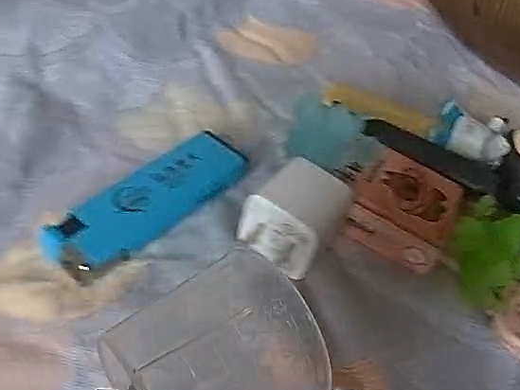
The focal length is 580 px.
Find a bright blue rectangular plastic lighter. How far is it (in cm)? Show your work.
Location: (161, 194)
Edges: (127, 177), (162, 235)
Size in pixels = √((162 - 127)² + (235 - 177)²) = 68 px
Real size ≈ 2.4 cm
Depth = focal length · real size / size in pixels = 580 · 2.4 / 68 = 20.5 cm
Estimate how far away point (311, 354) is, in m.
0.131
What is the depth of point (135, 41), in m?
0.257
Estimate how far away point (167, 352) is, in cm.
13.0
